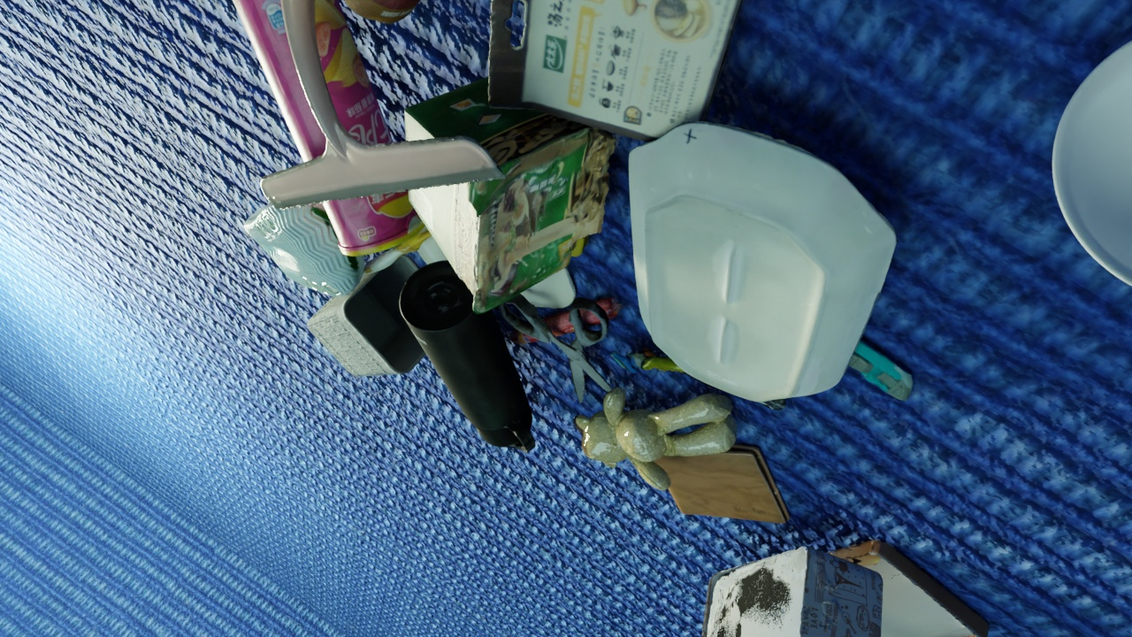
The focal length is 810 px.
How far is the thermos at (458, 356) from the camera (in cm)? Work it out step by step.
Edge pixels: (419, 270), (532, 448)
Real span across the line of sight ≈ 19.2 cm
Apparent span = sqrt((532 - 419)^2 + (448 - 270)^2) = 211 px
Depth = focal length * real span / apparent span = 810 * 19.2 / 211 = 73.7 cm
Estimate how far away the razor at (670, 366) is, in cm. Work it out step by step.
Edge pixels: (612, 354), (785, 402)
Real span across the line of sight ≈ 14.4 cm
Apparent span = sqrt((785 - 612)^2 + (402 - 354)^2) = 180 px
Depth = focal length * real span / apparent span = 810 * 14.4 / 180 = 64.8 cm
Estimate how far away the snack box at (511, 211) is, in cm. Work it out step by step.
Edge pixels: (483, 80), (483, 312)
Real span across the line of sight ≈ 15.3 cm
Apparent span = 312 - 80 = 232 px
Depth = focal length * real span / apparent span = 810 * 15.3 / 232 = 53.4 cm
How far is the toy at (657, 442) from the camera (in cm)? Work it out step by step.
Edge pixels: (575, 425), (736, 436)
Real span across the line of sight ≈ 14.1 cm
Apparent span = sqrt((736 - 575)^2 + (436 - 425)^2) = 161 px
Depth = focal length * real span / apparent span = 810 * 14.1 / 161 = 70.9 cm
